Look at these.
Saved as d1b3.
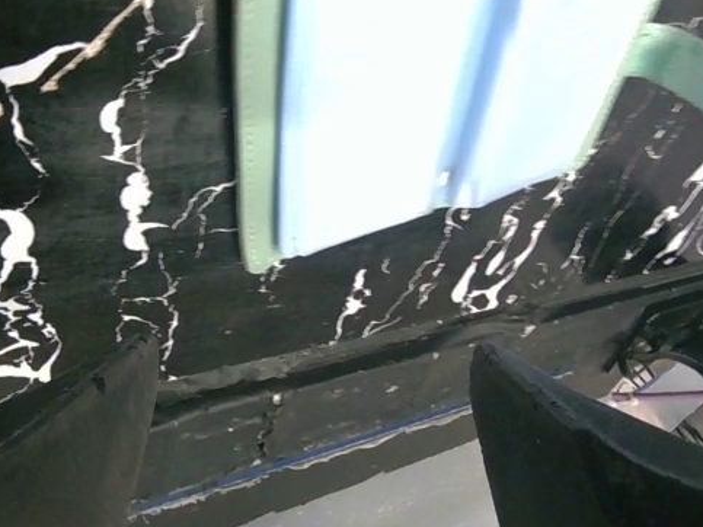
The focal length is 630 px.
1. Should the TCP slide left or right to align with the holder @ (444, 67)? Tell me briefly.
Should be right.
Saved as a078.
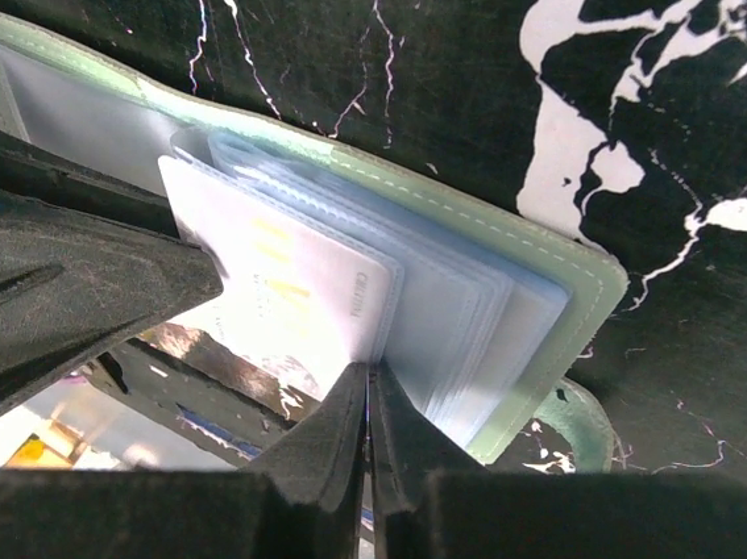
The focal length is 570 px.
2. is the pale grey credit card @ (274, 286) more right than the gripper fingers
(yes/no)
no
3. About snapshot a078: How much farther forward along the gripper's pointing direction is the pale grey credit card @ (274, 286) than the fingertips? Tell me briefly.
About 8 mm.
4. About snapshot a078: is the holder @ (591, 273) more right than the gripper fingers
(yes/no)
yes
